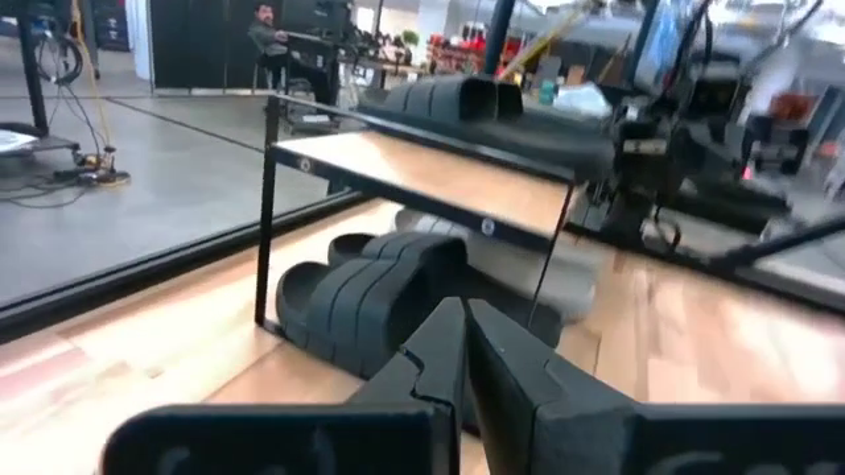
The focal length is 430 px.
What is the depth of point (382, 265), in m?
0.359
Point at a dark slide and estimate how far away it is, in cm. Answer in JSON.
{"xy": [491, 111], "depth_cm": 44.2}
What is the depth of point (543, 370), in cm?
6.8
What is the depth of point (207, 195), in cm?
271.1
